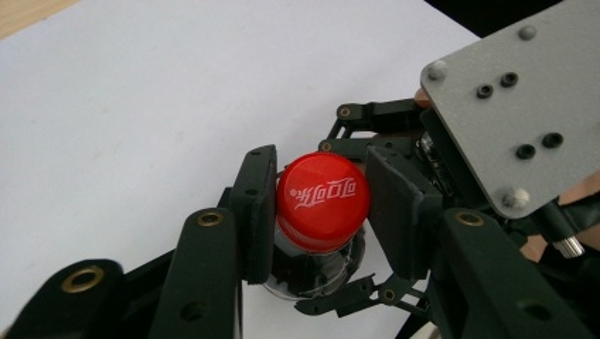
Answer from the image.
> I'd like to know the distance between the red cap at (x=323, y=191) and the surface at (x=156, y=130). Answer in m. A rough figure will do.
Approximately 0.26 metres.
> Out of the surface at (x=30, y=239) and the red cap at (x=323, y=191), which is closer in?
The red cap at (x=323, y=191).
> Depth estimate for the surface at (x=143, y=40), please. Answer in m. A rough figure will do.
Approximately 0.35 metres.
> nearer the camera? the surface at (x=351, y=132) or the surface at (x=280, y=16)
The surface at (x=351, y=132).
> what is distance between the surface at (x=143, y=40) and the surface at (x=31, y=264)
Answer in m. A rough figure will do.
Approximately 0.25 metres.
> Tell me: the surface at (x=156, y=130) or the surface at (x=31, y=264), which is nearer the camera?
The surface at (x=31, y=264).
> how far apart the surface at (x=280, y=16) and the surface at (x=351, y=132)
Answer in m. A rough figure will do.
Approximately 0.28 metres.
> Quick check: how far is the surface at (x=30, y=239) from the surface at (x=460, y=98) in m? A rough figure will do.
Approximately 0.33 metres.
